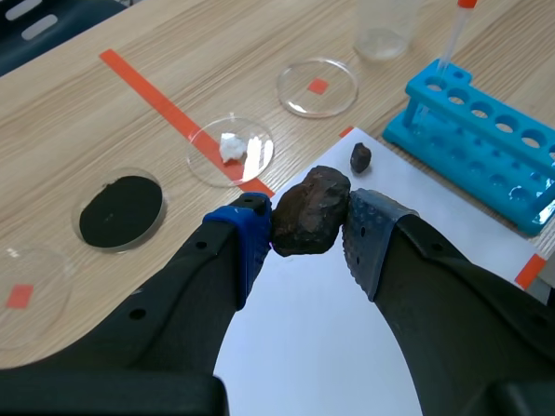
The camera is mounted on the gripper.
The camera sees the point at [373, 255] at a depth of twelve centimetres.
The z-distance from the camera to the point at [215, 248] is ten centimetres.
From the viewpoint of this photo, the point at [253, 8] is forty-nine centimetres away.
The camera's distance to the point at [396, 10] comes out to thirty-seven centimetres.
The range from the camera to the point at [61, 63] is forty-six centimetres.
